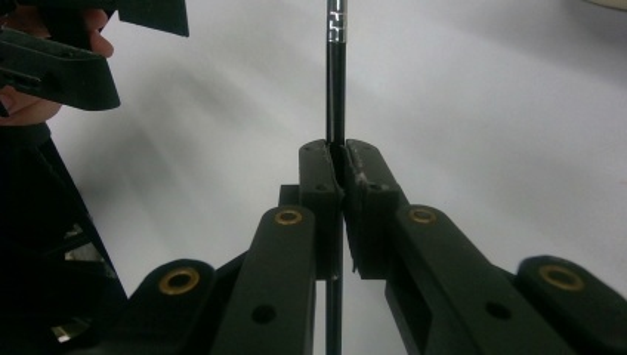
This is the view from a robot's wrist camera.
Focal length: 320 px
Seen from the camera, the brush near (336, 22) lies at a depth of 8.4 cm.
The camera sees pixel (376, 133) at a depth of 17.8 cm.
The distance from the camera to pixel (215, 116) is 25.1 cm.
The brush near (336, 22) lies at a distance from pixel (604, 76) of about 12.5 cm.
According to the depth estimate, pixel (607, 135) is 12.7 cm from the camera.
